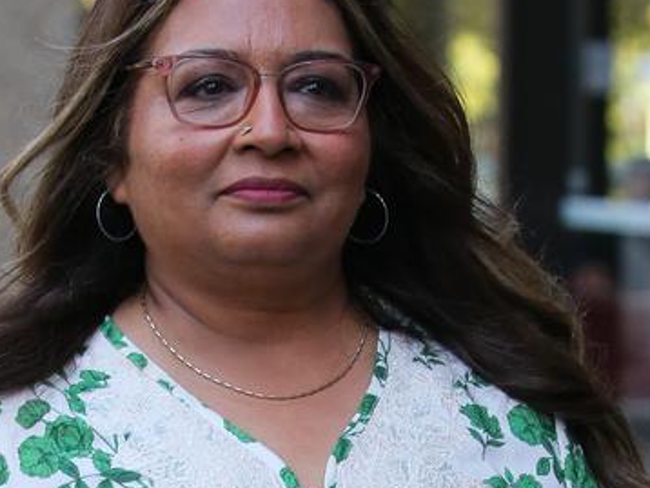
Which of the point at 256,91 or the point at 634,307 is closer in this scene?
the point at 256,91

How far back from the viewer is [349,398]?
3.05 meters

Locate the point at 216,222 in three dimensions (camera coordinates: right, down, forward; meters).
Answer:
(-0.12, -0.02, 2.92)

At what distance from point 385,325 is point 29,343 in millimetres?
464

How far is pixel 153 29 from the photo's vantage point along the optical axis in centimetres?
296

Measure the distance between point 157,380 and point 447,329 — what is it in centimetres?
43

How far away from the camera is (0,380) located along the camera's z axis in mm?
2905

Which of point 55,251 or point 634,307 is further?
point 634,307

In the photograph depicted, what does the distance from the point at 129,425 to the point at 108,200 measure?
1.07 ft

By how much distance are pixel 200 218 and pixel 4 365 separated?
10.8 inches

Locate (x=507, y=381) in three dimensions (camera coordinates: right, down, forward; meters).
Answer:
(0.22, 0.17, 3.14)

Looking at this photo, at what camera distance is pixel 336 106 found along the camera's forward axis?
295 centimetres

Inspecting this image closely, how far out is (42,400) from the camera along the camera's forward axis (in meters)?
2.92

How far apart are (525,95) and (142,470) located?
27.2 ft

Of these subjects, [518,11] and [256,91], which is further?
[518,11]

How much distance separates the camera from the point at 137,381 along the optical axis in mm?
2966

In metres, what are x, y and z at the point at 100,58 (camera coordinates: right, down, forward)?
(-0.26, -0.21, 2.99)

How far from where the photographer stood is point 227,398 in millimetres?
2985

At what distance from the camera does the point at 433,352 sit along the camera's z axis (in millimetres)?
3167

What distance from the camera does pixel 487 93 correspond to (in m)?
11.6

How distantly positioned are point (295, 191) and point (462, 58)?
888cm
